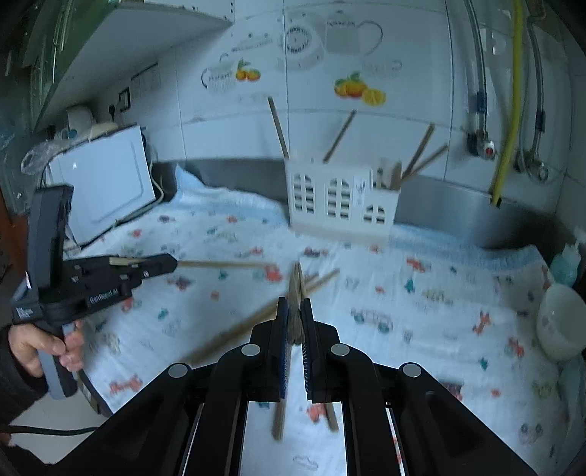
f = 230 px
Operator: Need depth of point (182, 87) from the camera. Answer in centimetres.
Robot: roughly 48.7 cm
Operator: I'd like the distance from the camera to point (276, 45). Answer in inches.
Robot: roughly 14.4 in
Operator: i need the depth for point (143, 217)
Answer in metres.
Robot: roughly 0.533 m
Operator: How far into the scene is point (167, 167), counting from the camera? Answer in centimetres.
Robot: roughly 63.7 cm
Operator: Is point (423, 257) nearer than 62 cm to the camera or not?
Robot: yes
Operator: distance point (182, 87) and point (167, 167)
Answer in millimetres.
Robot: roughly 258 mm
